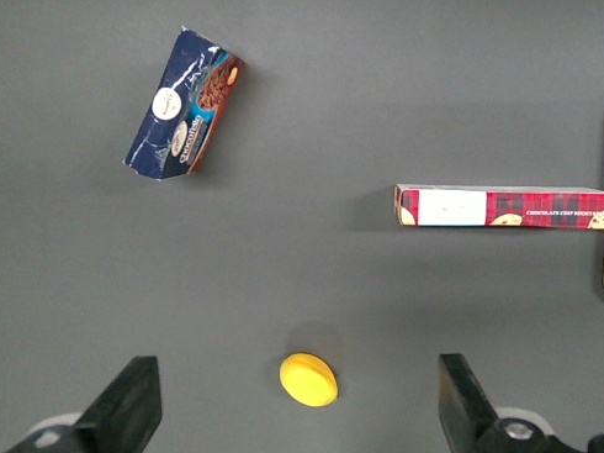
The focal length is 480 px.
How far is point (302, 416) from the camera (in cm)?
65.7
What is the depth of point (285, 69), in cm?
58.4
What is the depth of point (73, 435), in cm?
10.7
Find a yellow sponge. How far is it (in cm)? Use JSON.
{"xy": [307, 380], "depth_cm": 61.3}
